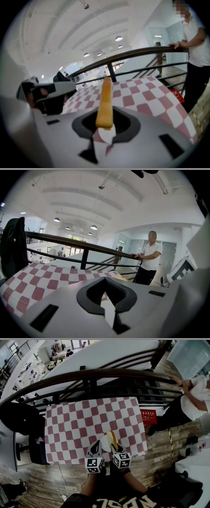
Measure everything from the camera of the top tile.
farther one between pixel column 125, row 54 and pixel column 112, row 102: pixel column 125, row 54
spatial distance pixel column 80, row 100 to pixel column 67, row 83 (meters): 0.399
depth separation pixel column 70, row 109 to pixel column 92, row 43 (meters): 3.518
